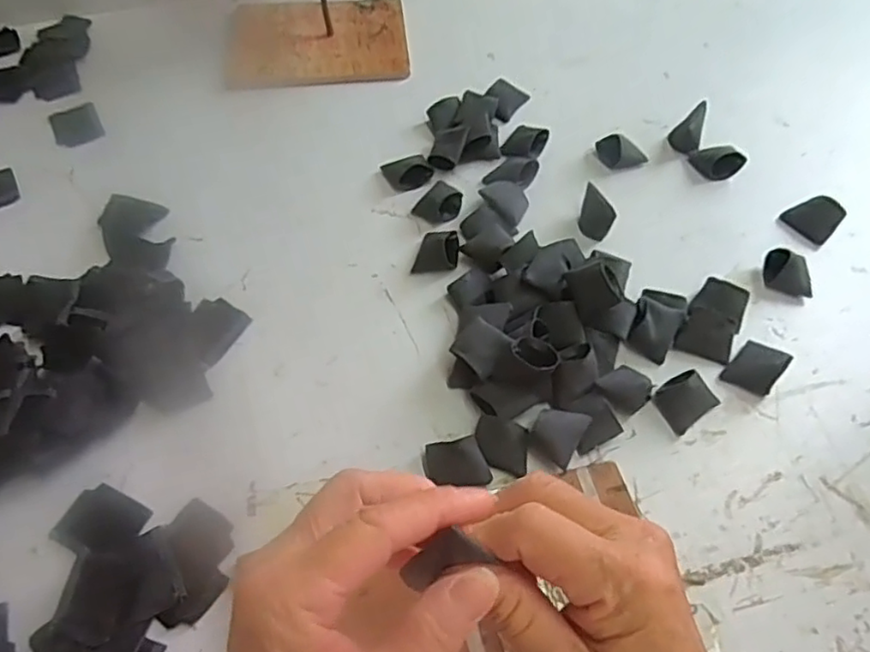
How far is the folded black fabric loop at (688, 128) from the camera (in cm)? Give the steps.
Endpoints: (707, 103), (668, 143)
Actual size ~ 5.4 cm
Apparent size = sqrt((707 - 668)**2 + (143 - 103)**2) = 56 px
Focal length ~ 630 px
Depth = focal length * actual size / apparent size = 630 * 5.4 / 56 = 60.8 cm
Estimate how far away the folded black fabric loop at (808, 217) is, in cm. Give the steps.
Endpoints: (783, 211), (825, 242)
Actual size ~ 4.7 cm
Apparent size = sqrt((825 - 783)**2 + (242 - 211)**2) = 52 px
Depth = focal length * actual size / apparent size = 630 * 4.7 / 52 = 56.9 cm
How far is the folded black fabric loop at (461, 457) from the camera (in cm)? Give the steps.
Endpoints: (422, 465), (488, 465)
Actual size ~ 4.8 cm
Apparent size = 488 - 422 = 66 px
Depth = focal length * actual size / apparent size = 630 * 4.8 / 66 = 45.8 cm
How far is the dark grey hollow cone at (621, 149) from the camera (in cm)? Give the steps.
Endpoints: (596, 156), (646, 156)
Actual size ~ 4.8 cm
Apparent size = 646 - 596 = 50 px
Depth = focal length * actual size / apparent size = 630 * 4.8 / 50 = 60.5 cm
